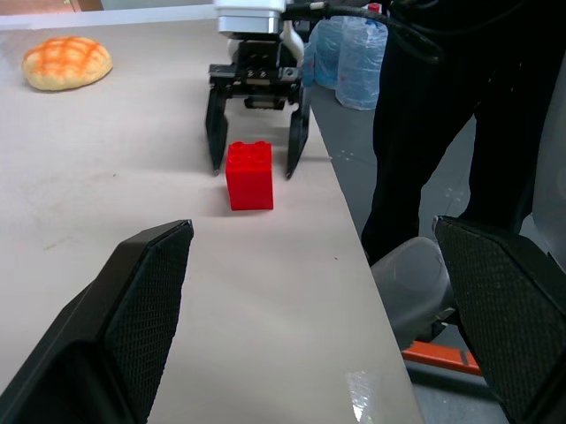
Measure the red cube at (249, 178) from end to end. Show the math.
True size ≈ 4.5 cm
Opposite edges: (248, 143), (250, 209)
Size in the image = √((250 - 248)² + (209 - 143)²) = 66 px
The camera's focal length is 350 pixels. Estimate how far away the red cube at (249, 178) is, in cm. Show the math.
Distance from the camera = focal length × true size / size in the image = 350 × 4.5 / 66 = 23.9 cm
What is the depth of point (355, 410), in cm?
15.0
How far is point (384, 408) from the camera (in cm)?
15.1
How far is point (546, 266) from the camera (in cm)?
6.6
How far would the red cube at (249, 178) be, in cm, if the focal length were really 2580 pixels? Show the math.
Distance from the camera = focal length × true size / size in the image = 2580 × 4.5 / 66 = 175.9 cm
